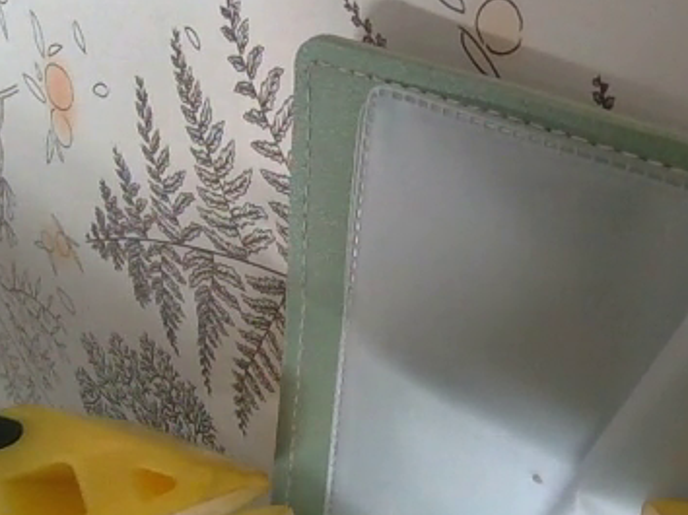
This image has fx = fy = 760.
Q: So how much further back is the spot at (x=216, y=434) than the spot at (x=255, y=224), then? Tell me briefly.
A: About 3 cm further away.
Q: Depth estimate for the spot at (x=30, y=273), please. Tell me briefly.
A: Depth: 23 cm.
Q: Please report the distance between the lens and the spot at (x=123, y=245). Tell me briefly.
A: Depth: 19 cm.
